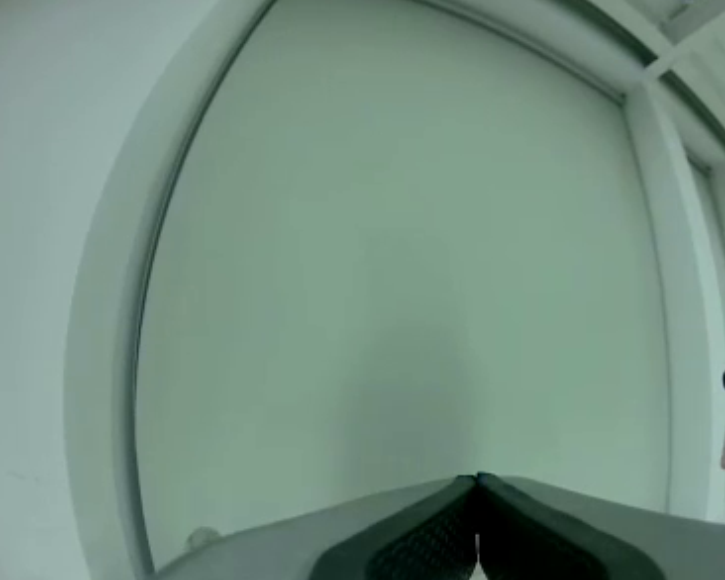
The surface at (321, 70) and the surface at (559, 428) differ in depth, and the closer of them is the surface at (559, 428).
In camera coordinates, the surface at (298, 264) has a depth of 0.603 metres.
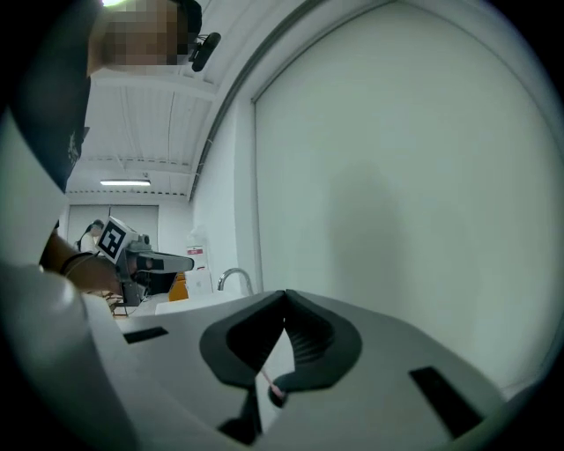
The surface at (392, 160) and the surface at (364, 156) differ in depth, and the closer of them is the surface at (392, 160).
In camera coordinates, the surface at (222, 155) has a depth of 1.134 metres.
